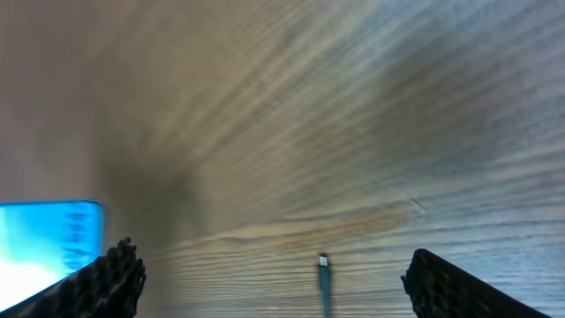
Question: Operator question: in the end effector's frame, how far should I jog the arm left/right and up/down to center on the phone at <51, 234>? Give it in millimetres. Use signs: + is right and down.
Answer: (-143, 46)

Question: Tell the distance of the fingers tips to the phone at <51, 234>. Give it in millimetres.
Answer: 165

